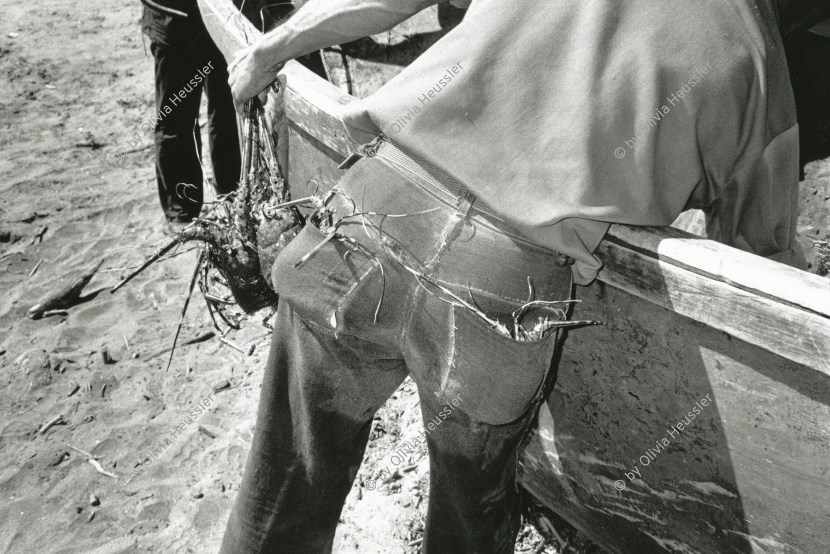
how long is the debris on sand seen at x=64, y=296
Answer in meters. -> 0.29
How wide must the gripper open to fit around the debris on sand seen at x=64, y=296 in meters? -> 0.06
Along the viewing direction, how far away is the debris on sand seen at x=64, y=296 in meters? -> 2.68
